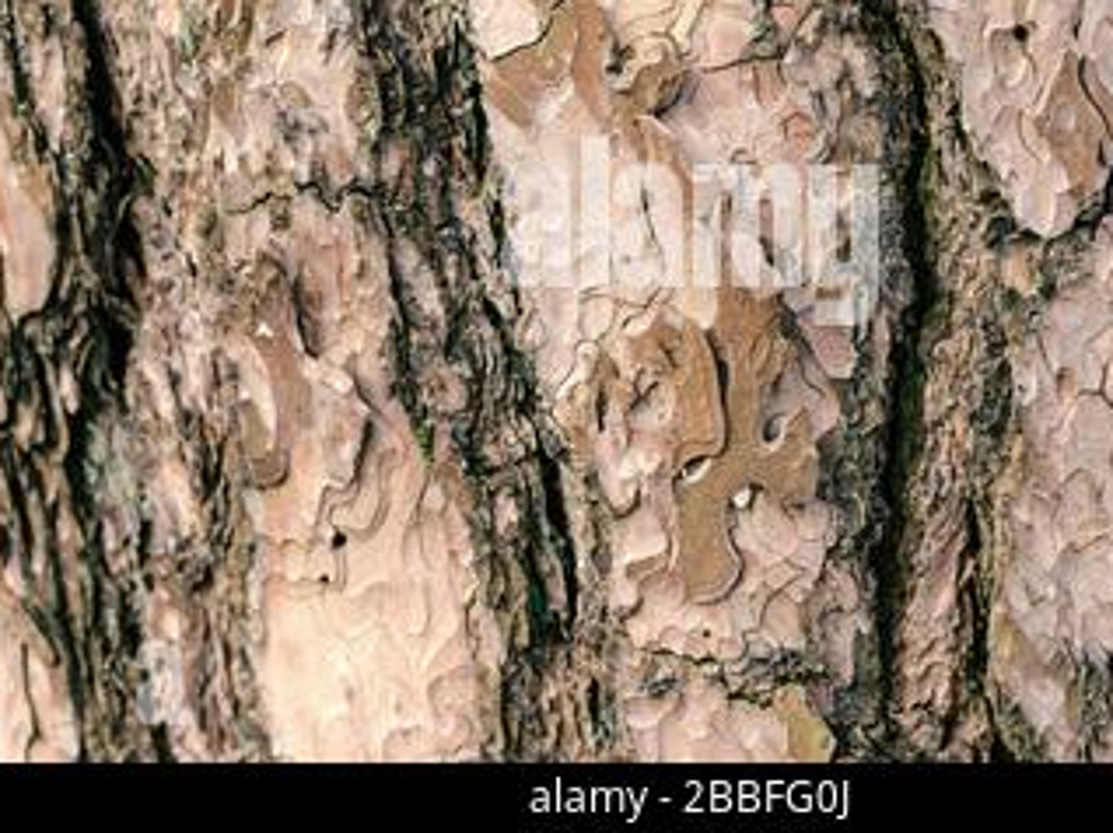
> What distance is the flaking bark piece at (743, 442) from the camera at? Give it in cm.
73.1
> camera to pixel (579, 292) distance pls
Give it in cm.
72.9
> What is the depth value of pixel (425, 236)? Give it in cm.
73.1
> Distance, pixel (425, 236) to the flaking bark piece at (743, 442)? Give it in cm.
9.3
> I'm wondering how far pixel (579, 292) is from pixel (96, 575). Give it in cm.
16.2
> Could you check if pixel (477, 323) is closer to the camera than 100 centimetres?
Yes.
